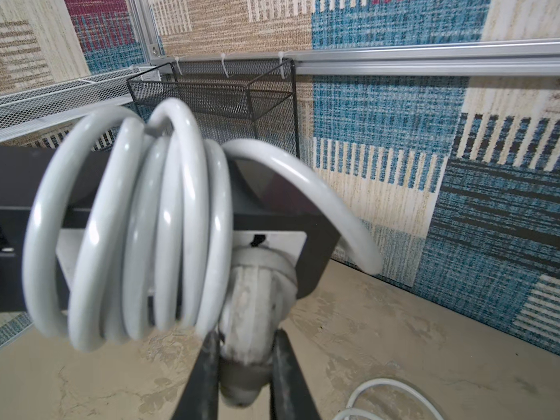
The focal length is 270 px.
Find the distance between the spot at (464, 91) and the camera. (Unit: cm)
38.2 centimeters

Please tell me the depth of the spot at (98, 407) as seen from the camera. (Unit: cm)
39.6 centimeters

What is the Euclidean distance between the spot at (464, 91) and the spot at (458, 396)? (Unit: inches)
15.1 inches

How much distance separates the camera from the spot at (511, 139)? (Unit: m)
0.385 meters

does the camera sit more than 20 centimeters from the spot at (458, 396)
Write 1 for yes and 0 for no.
1

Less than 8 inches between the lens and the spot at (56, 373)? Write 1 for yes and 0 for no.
0

